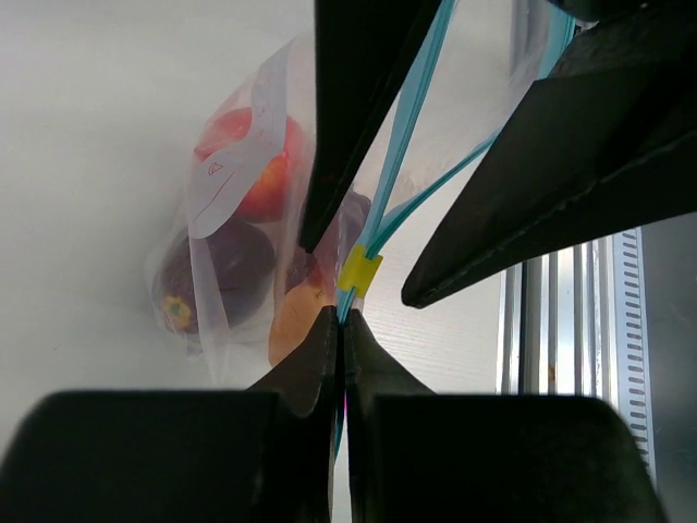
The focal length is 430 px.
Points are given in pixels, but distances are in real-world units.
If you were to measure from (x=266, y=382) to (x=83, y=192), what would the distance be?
322 mm

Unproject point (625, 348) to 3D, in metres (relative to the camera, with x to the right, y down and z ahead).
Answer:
(0.277, 0.083, 0.423)

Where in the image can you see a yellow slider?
(359, 270)

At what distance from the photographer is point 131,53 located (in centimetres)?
36.9

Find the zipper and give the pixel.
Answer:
[405,131]

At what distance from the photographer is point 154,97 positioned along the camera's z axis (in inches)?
14.33

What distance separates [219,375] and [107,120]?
23.0 cm

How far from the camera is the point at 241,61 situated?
395 millimetres

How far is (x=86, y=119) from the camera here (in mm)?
344

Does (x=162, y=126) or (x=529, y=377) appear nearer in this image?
(x=162, y=126)

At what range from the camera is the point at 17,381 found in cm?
28.7

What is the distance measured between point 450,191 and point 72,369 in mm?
353

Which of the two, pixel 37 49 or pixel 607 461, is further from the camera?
pixel 37 49

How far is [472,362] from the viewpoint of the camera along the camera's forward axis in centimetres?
37.7

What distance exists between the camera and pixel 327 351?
10.2 centimetres

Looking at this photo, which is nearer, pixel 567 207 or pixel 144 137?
pixel 567 207

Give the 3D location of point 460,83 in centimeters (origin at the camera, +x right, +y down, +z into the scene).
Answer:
(11.9, -19.8, 45.8)

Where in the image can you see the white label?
(234, 163)

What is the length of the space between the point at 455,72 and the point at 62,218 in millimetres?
403

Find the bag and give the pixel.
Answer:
(207, 327)

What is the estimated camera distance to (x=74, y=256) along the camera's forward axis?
0.316m
